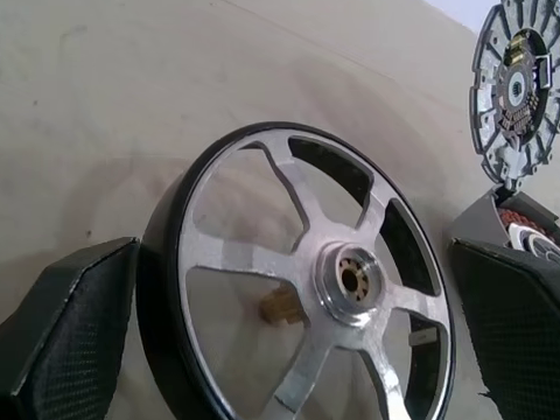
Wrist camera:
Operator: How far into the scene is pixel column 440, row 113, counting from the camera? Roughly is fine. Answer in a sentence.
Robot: Seen from the camera, pixel column 440, row 113 lies at a depth of 35 centimetres.
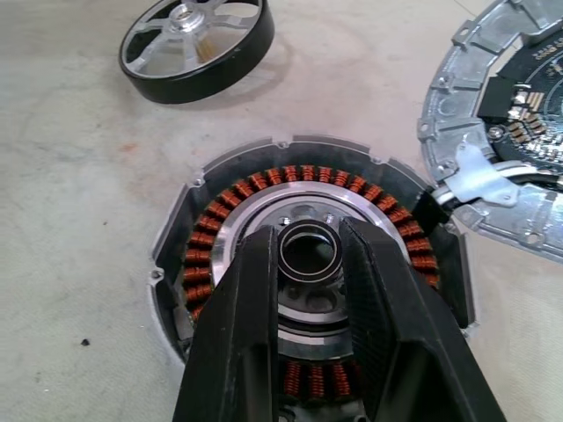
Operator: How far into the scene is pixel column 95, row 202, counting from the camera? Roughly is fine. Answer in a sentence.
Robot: Seen from the camera, pixel column 95, row 202 lies at a depth of 15 centimetres.
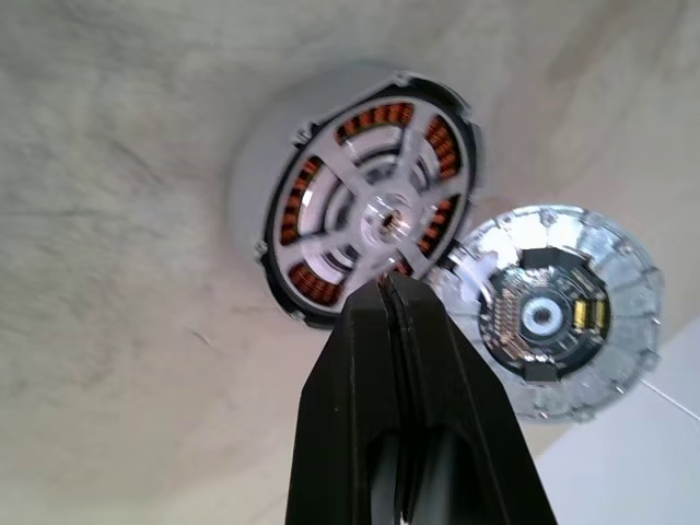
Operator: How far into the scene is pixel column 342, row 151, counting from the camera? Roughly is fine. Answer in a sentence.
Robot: Seen from the camera, pixel column 342, row 151 lies at a depth of 13 centimetres.
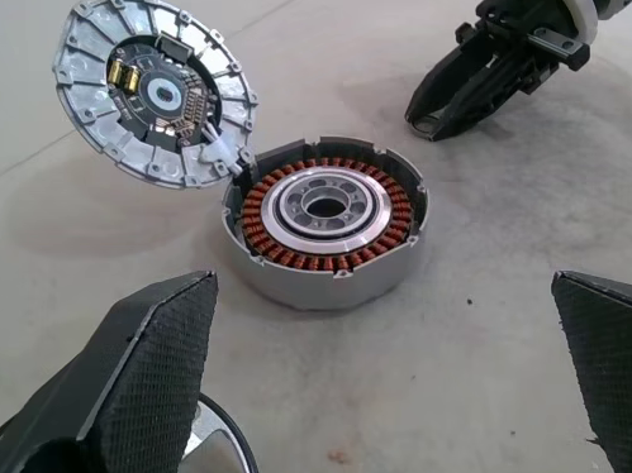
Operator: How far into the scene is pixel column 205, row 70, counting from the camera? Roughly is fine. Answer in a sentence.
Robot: Seen from the camera, pixel column 205, row 70 lies at a depth of 24 centimetres.
